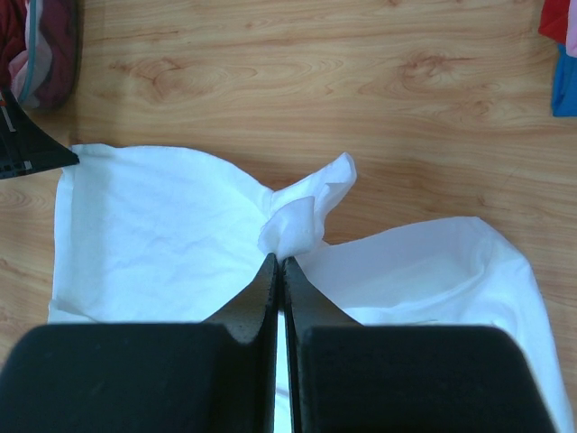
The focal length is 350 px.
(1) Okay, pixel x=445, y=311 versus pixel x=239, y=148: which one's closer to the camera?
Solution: pixel x=445, y=311
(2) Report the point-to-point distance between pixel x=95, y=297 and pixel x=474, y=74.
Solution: 52.3 cm
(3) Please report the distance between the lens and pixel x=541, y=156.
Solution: 26.5 cm
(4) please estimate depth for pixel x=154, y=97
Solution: 43.6 cm
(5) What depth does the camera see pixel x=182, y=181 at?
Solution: 41.6 cm
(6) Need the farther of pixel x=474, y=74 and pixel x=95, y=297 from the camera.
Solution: pixel x=95, y=297
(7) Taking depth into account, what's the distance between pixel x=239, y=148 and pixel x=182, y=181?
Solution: 8.6 cm
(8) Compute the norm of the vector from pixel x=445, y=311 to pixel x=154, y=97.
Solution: 40.1 cm
